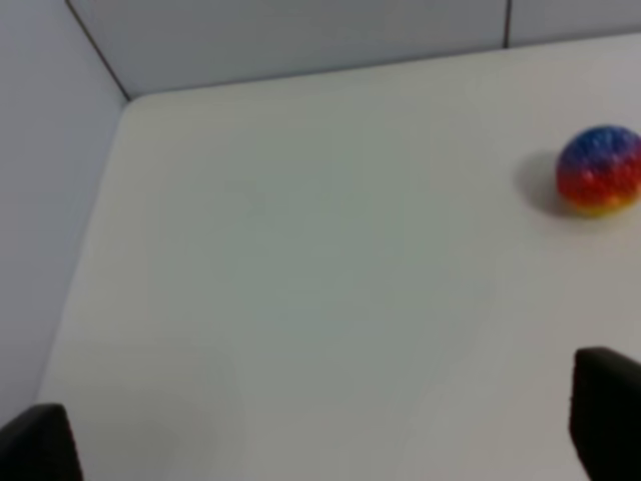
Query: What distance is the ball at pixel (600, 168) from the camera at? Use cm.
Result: 46.9
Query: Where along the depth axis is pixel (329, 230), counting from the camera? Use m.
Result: 0.548
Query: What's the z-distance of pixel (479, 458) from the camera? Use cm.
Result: 41.5
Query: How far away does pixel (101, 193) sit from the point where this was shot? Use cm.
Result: 62.3
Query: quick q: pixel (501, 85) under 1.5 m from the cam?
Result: Yes
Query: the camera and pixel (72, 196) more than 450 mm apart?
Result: Yes
